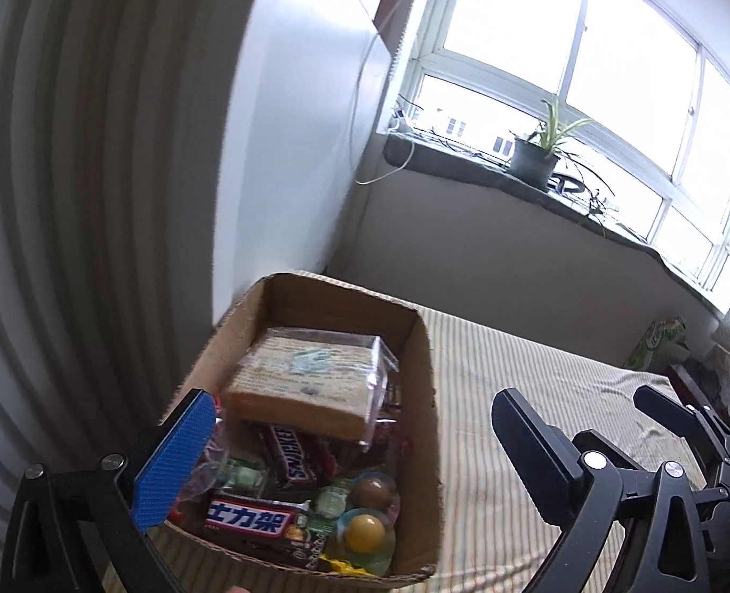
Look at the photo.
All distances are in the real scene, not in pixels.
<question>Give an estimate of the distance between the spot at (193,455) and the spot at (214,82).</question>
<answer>18.4 cm.</answer>
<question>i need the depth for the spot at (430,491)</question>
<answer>17.6 cm.</answer>
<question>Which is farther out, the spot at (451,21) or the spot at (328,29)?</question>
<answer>The spot at (451,21).</answer>
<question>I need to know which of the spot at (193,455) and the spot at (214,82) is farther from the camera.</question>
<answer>The spot at (214,82).</answer>
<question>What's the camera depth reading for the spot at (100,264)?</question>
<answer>22.3 cm.</answer>
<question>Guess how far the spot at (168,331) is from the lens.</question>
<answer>25.2 cm.</answer>
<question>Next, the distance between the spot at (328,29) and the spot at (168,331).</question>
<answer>32.4 cm.</answer>
